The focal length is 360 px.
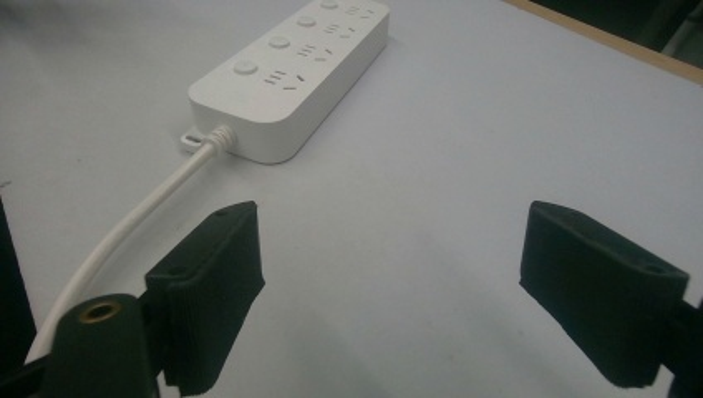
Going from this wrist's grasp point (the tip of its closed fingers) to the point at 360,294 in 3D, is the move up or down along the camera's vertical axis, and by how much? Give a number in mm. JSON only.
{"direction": "down", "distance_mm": 38}

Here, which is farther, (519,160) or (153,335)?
(519,160)

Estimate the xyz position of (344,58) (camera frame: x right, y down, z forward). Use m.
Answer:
(-0.005, -0.099, 0.254)

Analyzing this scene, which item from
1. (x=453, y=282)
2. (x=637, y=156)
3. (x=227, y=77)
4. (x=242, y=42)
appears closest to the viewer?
(x=453, y=282)

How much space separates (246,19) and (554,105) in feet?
0.972

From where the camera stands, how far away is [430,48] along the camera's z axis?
1.130 ft

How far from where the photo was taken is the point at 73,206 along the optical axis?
0.616 feet

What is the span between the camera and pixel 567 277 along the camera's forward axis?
82 millimetres

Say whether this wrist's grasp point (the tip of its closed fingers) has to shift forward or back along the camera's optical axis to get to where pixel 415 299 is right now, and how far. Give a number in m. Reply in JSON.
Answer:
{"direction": "forward", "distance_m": 0.057}

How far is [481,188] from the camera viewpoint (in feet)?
0.732

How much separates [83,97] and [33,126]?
38 millimetres

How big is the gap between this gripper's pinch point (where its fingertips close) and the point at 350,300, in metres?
0.068

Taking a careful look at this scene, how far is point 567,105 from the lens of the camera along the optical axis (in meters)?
0.296

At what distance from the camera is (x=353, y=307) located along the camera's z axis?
0.538ft

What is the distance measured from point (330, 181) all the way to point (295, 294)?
7.5 cm

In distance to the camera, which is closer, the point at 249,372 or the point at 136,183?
the point at 249,372

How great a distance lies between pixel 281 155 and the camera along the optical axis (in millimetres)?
217

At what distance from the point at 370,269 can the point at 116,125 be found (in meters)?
0.191

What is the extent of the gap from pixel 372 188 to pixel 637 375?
0.157 meters

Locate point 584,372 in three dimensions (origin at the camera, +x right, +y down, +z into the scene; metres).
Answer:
(0.100, 0.074, 0.153)

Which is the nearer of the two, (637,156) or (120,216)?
(120,216)

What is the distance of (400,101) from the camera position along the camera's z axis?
0.916 ft

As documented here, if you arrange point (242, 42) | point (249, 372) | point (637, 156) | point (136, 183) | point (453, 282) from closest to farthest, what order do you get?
1. point (249, 372)
2. point (453, 282)
3. point (136, 183)
4. point (637, 156)
5. point (242, 42)

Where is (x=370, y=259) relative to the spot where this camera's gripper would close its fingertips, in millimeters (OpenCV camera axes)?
(1, 24, 69)

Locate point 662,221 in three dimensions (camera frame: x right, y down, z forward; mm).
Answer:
(189, 14, 217)

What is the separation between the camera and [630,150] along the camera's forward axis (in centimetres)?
26.2

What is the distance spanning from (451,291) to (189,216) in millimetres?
139
